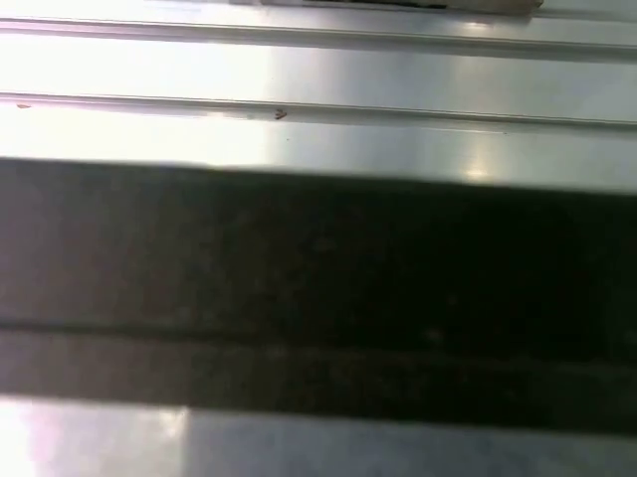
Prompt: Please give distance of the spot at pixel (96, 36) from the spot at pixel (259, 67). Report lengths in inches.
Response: About 3.4 in, straight-line.

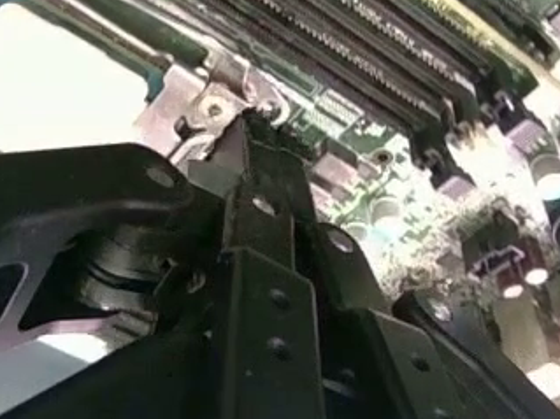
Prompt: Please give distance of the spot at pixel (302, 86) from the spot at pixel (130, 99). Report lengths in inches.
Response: About 1.6 in, straight-line.

